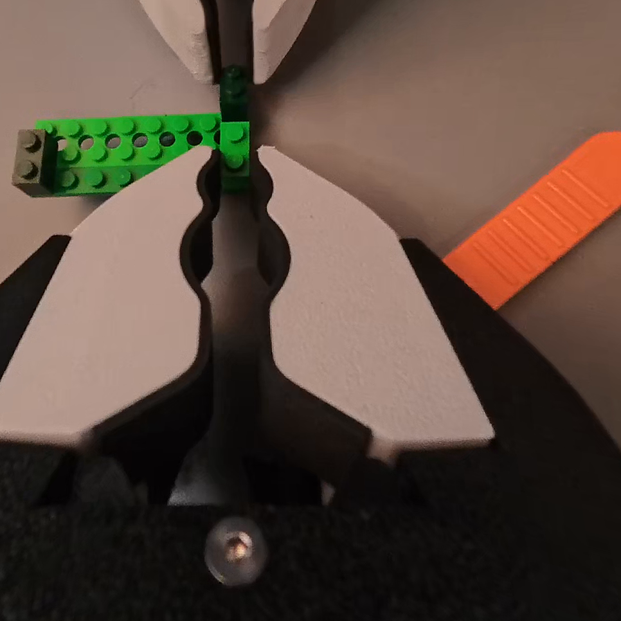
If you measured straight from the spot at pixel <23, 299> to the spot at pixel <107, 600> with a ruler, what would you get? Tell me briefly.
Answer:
46mm
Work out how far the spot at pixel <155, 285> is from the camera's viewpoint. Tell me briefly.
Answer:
Around 83mm.
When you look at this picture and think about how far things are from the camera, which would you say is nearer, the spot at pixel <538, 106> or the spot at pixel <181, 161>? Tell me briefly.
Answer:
Looks like the spot at pixel <181, 161>.
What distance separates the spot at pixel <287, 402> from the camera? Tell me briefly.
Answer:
Looks like 75mm.
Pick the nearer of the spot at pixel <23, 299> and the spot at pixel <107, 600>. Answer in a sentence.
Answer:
The spot at pixel <107, 600> is in front.
